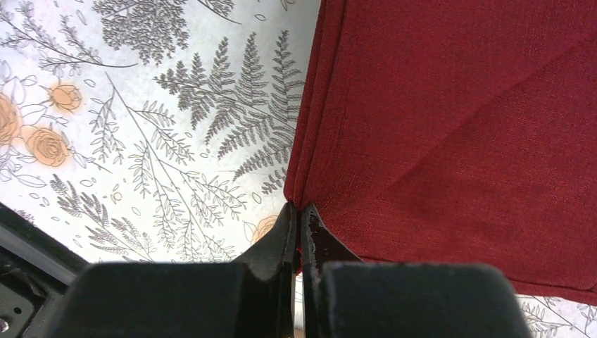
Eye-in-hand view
Not the pixel distance, the real one: how far is the napkin near <457, 127> from point <362, 120> (cm)? Number only. Answer: 5.9
distance from point <471, 74> to point <580, 218> (cm)? Number only. Answer: 12.8
Estimate, in the real 3D scene, the distance from point <527, 202> to point <494, 121>. Measure in cm. Number only. Answer: 6.3
Camera-to-napkin near <457, 127> range (cm)? Number only. Answer: 18.6
Kindly provide the distance between point <428, 29> and point <488, 51>. Measure in cm. Number only. Answer: 3.7
Quick one: depth of point <494, 121> (cm)? Number only. Answer: 18.6
